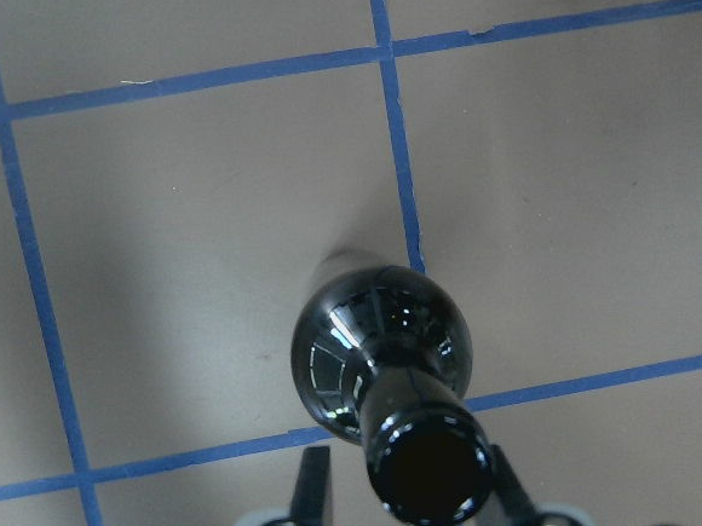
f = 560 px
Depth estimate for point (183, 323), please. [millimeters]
~364 millimeters
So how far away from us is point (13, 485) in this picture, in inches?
~14.6 inches
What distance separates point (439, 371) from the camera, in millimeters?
~185 millimeters
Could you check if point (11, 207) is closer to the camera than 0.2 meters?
No
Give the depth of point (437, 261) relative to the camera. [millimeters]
~367 millimeters
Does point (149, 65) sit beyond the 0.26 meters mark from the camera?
Yes
